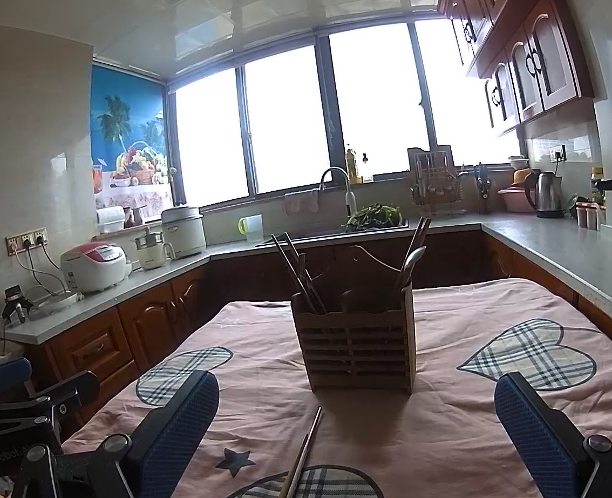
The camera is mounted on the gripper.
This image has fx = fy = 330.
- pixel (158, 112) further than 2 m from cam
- Yes.
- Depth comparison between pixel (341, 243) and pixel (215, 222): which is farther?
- Pixel (215, 222).
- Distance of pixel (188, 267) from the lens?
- 1.63 m.
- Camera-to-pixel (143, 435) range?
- 0.07 m.
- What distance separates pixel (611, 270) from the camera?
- 0.48 m.
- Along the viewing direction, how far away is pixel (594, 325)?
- 0.39 m.
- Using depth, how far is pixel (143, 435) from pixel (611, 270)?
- 0.79 m.
